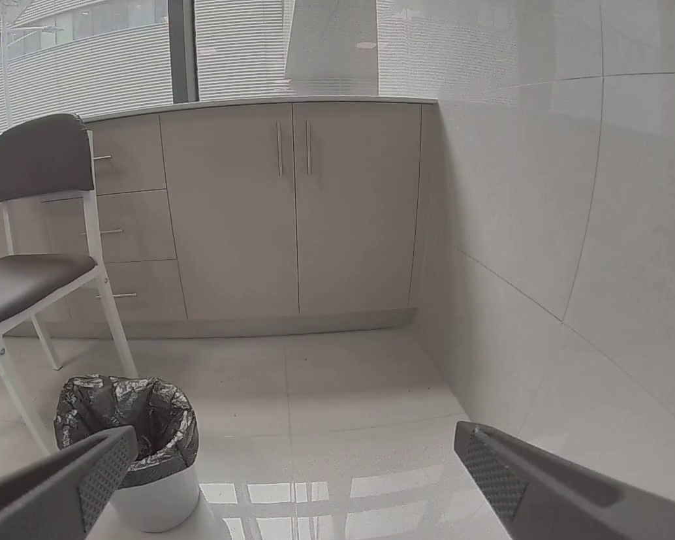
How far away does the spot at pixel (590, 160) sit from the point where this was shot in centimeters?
45.0

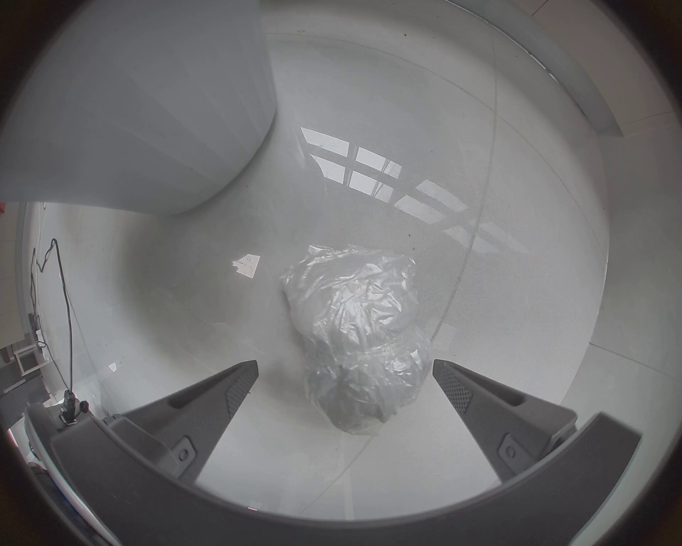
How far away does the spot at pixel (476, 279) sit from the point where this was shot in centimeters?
15.0

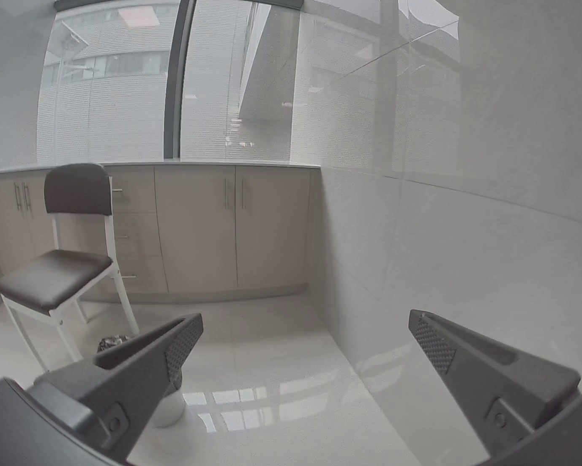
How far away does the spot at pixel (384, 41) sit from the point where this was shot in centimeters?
49.7

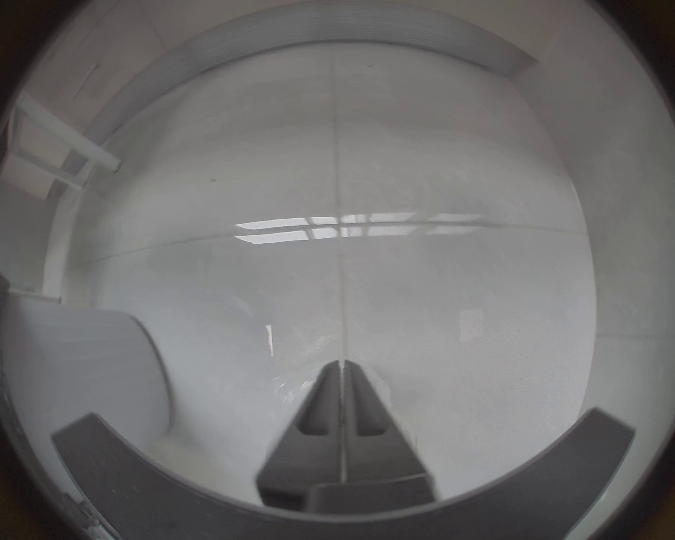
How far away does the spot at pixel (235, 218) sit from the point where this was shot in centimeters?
16.1

